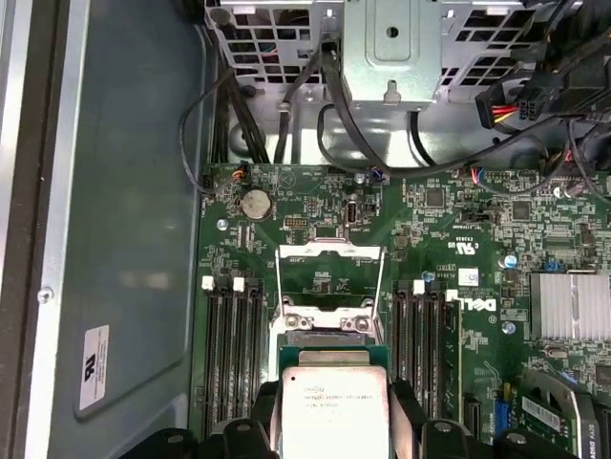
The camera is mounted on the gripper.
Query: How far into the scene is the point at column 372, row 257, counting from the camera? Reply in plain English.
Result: Its depth is about 26.2 cm.
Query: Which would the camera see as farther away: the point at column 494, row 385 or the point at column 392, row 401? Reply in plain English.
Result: My answer is the point at column 494, row 385.
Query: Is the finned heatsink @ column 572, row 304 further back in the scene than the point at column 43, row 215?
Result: yep
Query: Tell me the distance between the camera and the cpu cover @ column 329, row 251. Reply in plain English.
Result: 26.1 cm or so.
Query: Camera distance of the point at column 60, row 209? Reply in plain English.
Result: It's about 11.5 cm away.
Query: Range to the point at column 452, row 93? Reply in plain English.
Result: Close to 28.1 cm.
